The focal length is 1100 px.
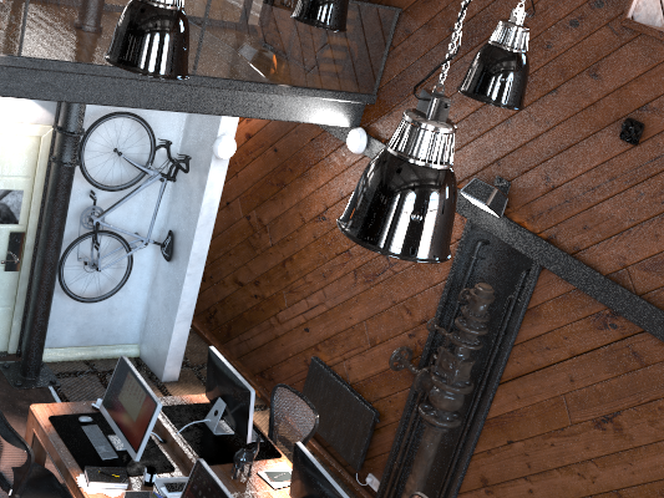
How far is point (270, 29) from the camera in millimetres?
8677

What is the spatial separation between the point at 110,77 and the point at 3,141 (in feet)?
5.75

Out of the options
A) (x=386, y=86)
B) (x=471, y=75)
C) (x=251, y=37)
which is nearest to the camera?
(x=471, y=75)

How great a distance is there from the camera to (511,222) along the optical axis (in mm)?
8205

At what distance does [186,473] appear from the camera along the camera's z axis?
787 centimetres

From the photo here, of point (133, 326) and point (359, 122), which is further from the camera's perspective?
point (133, 326)

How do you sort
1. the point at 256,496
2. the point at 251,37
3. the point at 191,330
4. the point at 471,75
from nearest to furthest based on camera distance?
the point at 471,75 → the point at 256,496 → the point at 251,37 → the point at 191,330

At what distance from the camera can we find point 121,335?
10786mm

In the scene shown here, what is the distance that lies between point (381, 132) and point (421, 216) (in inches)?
218

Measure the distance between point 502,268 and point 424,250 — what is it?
4699 mm

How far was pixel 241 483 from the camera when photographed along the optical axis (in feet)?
26.0

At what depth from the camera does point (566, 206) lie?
25.8ft

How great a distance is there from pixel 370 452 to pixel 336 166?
101 inches

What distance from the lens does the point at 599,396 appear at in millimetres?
7594

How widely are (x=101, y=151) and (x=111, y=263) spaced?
3.33 ft

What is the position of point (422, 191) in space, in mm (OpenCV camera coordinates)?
(322, -204, 3974)

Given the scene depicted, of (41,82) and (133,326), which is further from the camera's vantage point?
(133,326)

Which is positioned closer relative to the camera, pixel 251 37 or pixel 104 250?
pixel 251 37

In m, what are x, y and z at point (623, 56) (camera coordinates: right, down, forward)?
(1.92, -1.26, 7.50)

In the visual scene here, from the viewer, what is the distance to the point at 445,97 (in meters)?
4.01

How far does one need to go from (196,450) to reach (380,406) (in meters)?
1.92

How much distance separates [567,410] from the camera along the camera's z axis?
7829mm

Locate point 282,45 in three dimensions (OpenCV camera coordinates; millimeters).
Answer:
(-393, -1586, 8795)
